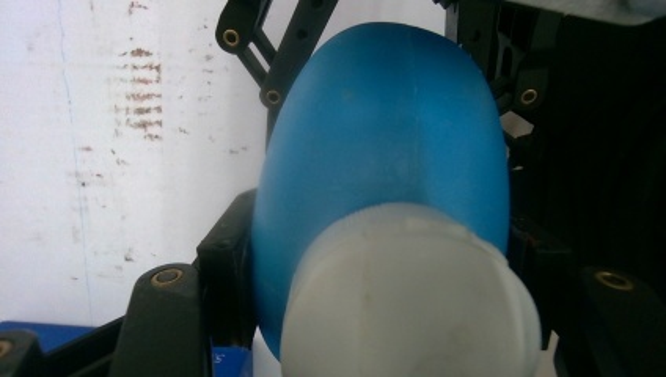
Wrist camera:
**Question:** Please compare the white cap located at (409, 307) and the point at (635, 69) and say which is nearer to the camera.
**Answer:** The white cap located at (409, 307).

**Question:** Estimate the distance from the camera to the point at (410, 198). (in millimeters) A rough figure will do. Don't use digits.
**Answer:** Sixty-eight millimetres.

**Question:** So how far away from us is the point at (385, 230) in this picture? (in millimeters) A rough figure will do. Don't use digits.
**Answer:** Fifty-eight millimetres.

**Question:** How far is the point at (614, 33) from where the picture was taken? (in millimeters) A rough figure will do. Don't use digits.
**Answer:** Three hundred sixty-two millimetres.

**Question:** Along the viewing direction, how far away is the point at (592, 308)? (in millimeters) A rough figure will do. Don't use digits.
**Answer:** Sixty-two millimetres.

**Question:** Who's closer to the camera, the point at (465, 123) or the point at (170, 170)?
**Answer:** The point at (465, 123).

